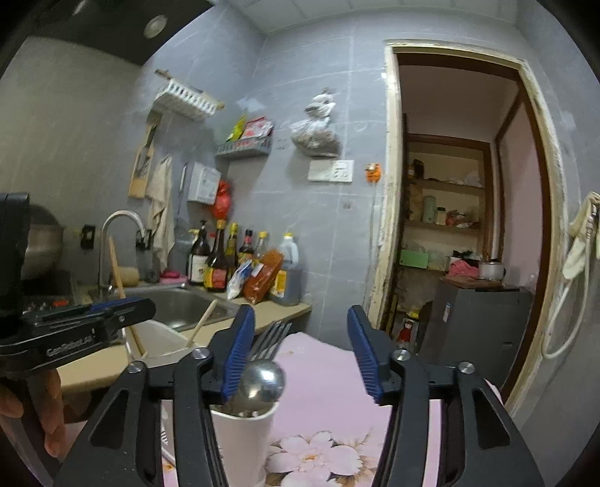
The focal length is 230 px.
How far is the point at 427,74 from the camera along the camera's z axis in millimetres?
1123

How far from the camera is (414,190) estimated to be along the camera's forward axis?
1823mm

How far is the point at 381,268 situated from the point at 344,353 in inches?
14.75

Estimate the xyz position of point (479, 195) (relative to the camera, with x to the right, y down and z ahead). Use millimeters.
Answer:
(1628, -491, 1550)

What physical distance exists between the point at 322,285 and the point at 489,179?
71.51 inches

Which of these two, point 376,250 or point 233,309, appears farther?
point 376,250

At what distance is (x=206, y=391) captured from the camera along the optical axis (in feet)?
0.213

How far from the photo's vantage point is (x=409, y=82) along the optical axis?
4.294ft

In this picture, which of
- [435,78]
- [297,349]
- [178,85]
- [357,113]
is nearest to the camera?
[297,349]

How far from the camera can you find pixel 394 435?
4.4cm

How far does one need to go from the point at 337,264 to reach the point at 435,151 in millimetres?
1779

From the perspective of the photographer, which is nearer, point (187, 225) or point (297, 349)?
point (297, 349)

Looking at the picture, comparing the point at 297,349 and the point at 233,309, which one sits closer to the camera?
the point at 297,349

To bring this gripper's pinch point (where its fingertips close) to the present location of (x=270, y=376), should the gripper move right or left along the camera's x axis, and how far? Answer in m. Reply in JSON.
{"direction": "left", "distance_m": 0.021}

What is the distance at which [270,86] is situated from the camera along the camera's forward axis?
97.1 centimetres

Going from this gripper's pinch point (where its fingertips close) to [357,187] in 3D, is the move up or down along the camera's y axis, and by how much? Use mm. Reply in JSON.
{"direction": "up", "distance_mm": 254}

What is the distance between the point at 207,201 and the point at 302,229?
42.2 centimetres

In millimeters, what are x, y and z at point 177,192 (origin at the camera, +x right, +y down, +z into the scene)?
(-492, -236, 838)

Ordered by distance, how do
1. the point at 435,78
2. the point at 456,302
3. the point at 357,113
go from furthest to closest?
the point at 435,78 > the point at 456,302 > the point at 357,113

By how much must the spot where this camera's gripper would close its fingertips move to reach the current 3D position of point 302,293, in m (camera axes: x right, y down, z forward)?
(0.016, 0.125, 0.728)

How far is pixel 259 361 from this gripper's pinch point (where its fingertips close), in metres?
0.066

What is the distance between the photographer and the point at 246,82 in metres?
1.017

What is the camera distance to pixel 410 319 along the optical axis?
64.85 inches

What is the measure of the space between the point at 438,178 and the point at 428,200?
26.0 cm

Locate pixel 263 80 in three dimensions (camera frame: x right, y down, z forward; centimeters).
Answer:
(-18.4, -92.2, 99.8)

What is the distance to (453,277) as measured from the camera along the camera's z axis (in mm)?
1164

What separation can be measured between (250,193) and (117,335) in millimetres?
804
